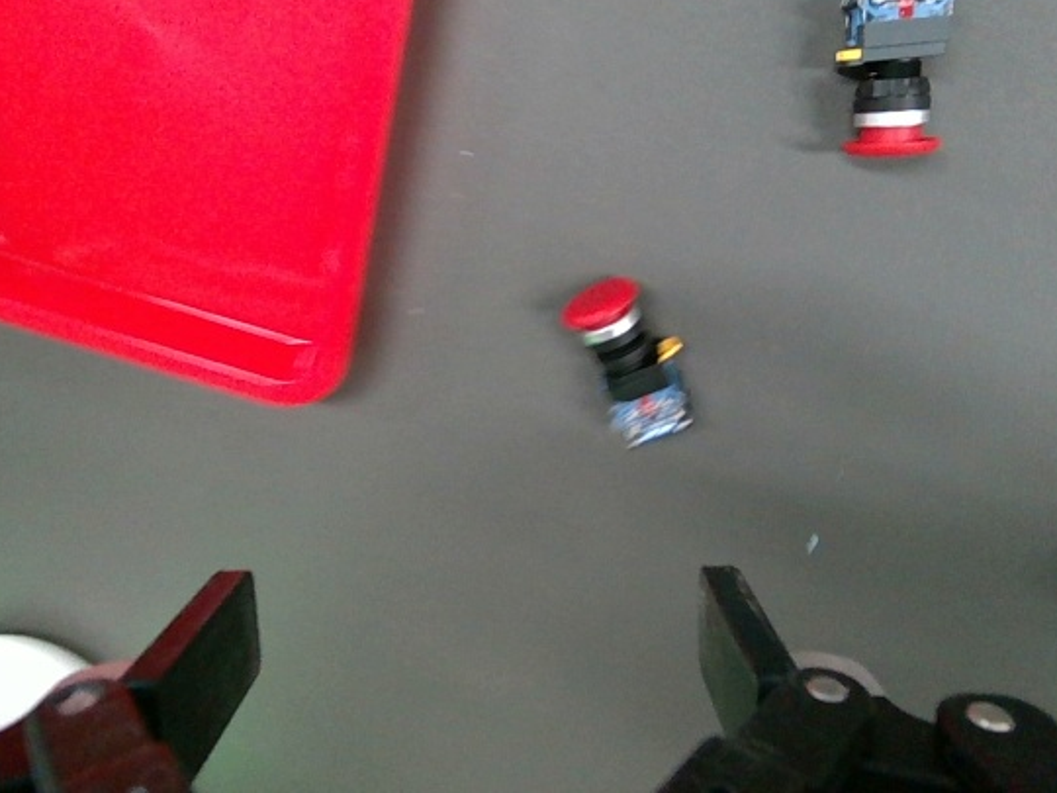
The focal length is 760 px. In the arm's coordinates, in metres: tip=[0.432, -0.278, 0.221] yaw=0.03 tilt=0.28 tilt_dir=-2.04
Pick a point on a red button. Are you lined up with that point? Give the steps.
Red button: pixel (633, 361)
Where the gripper would land: (565, 319)
Gap right in the picture ≈ 0.031 m
Gap up in the picture ≈ -0.020 m
Picture right, in the arm's axes = (cos(yaw), sin(yaw)) = (cos(0.03), sin(0.03)) = (1.000, 0.030)
Picture up, in the arm's axes = (-sin(yaw), cos(yaw)) = (-0.030, 1.000)
Move = gap right × picture right + gap up × picture up = 0.031 × (1.000, 0.030) + (-0.020) × (-0.030, 1.000) = (0.032, -0.019) m
Target = tip + move = (0.432, -0.278) + (0.032, -0.019) = (0.464, -0.297) m
Length of the move = √(0.032² + (-0.019)²) = 0.037 m
Lined up (within 0.02 m)? 0.037 ≥ 0.02, so no
